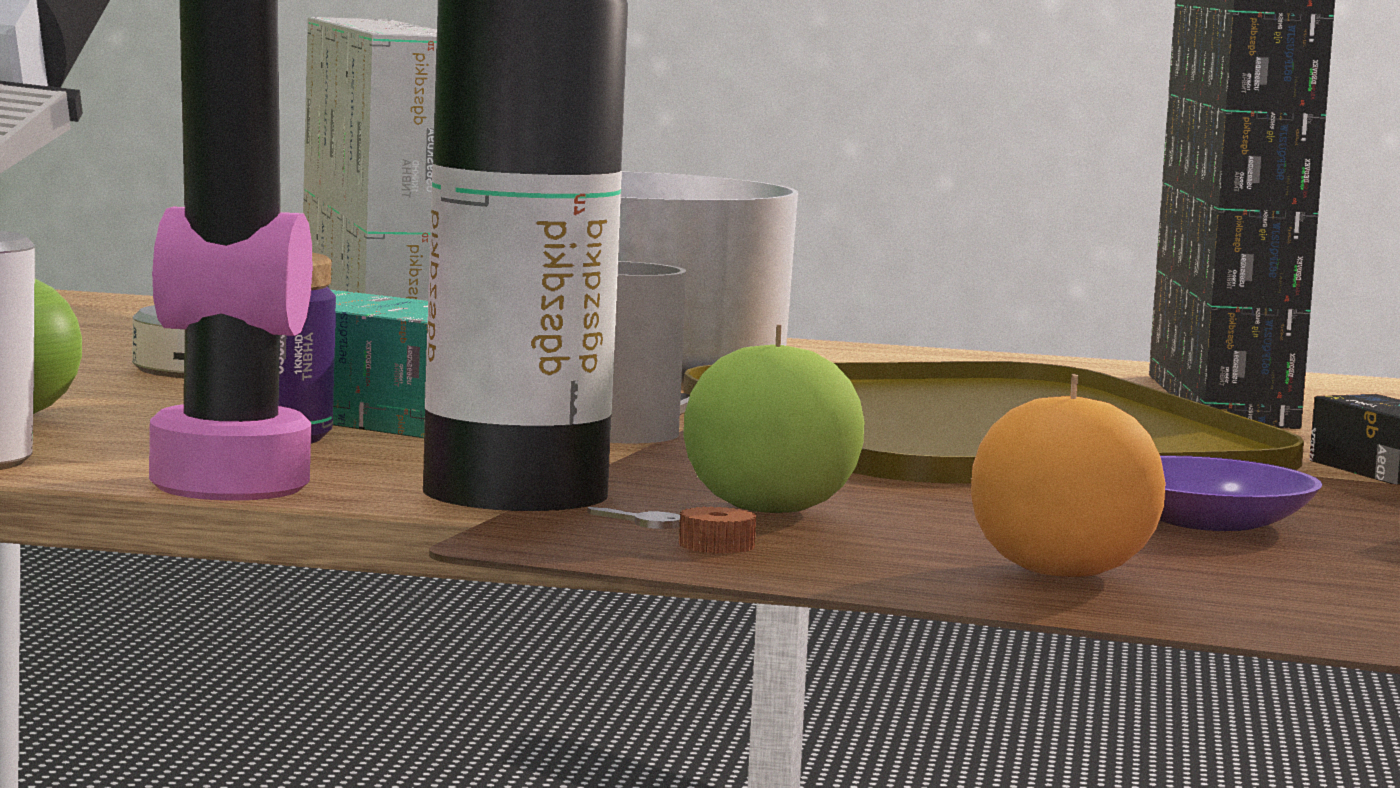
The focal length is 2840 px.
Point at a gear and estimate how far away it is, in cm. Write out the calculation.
Pixel: (717, 530)
Edge pixels: (679, 530), (755, 530)
Size in pixels = 755 − 679 = 76 px
True size ≈ 3.3 cm
Distance from the camera = focal length × true size / size in pixels = 2840 × 3.3 / 76 = 123.3 cm
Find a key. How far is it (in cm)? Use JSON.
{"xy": [641, 518], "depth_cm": 128.5}
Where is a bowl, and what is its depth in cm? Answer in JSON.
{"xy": [1231, 482], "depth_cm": 139.4}
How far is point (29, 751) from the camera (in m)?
3.60
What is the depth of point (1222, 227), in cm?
164.7
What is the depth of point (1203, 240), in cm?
168.8
